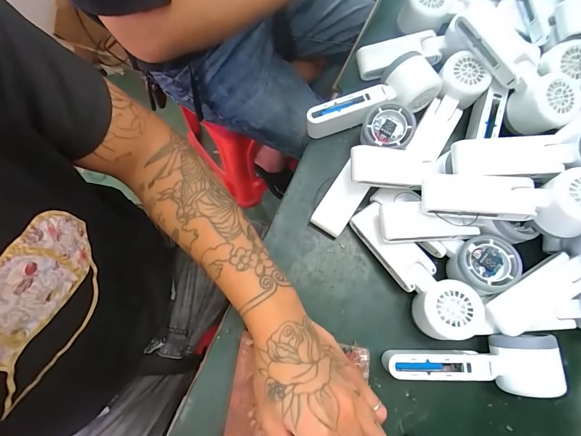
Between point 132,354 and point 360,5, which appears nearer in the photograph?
point 132,354

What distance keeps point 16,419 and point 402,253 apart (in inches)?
15.22

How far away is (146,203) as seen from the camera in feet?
1.14

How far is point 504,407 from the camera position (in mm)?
354

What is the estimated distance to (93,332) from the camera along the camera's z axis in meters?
0.37

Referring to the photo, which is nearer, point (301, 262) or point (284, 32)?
point (301, 262)

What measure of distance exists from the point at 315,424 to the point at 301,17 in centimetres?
70.5

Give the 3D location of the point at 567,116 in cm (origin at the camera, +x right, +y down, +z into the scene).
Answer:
(30.5, -11.2, 36.5)

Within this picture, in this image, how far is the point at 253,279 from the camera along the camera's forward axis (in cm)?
30.6

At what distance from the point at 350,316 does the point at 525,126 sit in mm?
293

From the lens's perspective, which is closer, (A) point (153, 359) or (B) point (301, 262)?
(B) point (301, 262)

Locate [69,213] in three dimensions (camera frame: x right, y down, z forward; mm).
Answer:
(-188, -4, 283)

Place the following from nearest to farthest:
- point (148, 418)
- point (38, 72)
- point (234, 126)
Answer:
point (38, 72) → point (148, 418) → point (234, 126)

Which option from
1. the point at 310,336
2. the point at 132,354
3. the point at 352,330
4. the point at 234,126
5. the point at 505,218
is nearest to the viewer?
the point at 310,336

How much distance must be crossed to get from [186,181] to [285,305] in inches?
6.13

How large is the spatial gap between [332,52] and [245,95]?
272mm

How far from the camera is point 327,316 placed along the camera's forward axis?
38.2 cm

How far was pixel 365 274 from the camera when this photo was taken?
39.1cm

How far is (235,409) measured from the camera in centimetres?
31.6

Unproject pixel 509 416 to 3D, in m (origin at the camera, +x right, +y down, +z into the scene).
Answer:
(0.232, 0.210, 0.351)

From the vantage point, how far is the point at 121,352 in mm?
414

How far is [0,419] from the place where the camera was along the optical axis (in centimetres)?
25.7

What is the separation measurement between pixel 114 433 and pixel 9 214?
1.334ft
